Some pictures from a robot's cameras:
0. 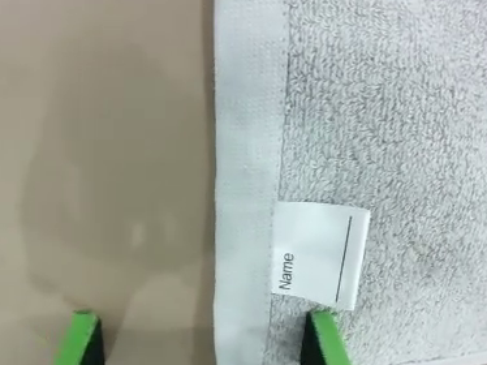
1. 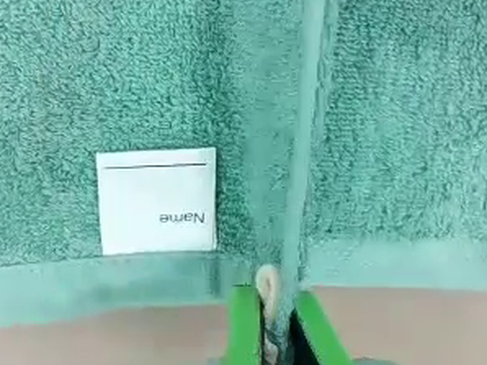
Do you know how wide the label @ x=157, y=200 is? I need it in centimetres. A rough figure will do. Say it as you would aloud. three centimetres
